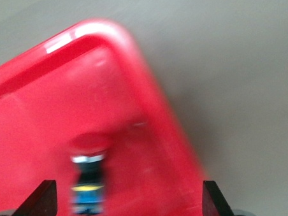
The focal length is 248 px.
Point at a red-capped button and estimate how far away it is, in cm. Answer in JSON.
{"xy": [88, 173], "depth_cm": 24.8}
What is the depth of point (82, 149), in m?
0.25
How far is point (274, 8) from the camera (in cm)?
23.9
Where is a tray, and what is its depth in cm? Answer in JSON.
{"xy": [16, 121], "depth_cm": 25.0}
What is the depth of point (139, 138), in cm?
25.9
